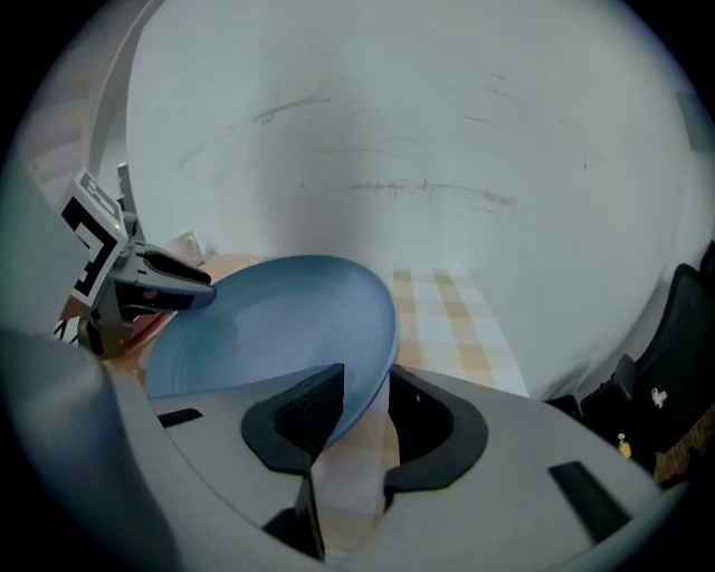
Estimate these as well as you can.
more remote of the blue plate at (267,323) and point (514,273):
Point (514,273).
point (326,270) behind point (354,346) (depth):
2 inches.
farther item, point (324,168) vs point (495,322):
Point (324,168).
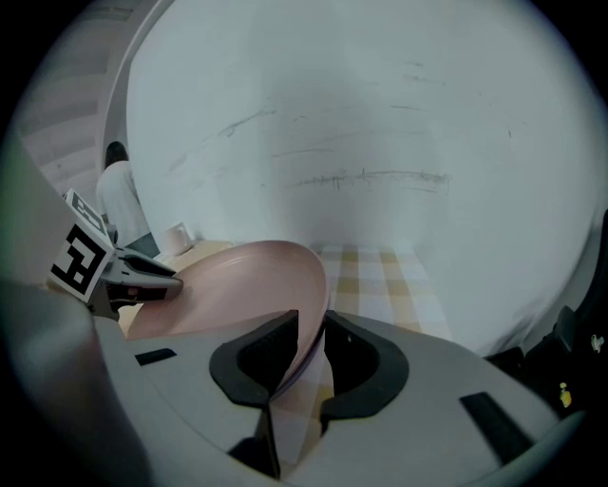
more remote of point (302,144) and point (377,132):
Point (302,144).
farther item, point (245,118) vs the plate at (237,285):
Point (245,118).
